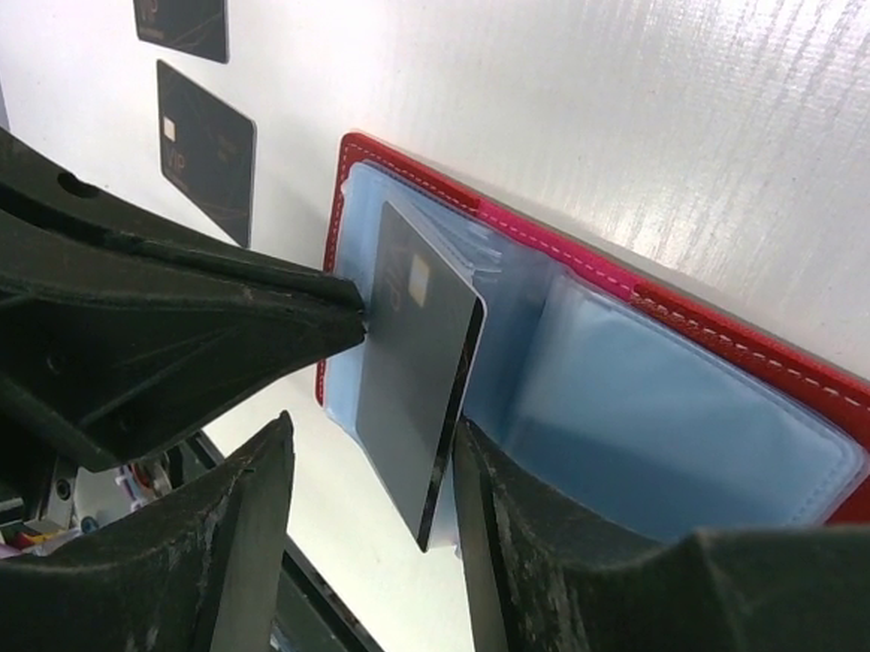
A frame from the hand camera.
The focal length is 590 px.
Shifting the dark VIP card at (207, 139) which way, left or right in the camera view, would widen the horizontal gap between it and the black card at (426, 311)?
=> left
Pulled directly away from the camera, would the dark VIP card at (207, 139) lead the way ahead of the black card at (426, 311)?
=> yes
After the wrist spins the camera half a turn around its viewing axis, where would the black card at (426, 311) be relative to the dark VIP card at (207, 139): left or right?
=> left
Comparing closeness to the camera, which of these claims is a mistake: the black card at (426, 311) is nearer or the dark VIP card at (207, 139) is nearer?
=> the dark VIP card is nearer
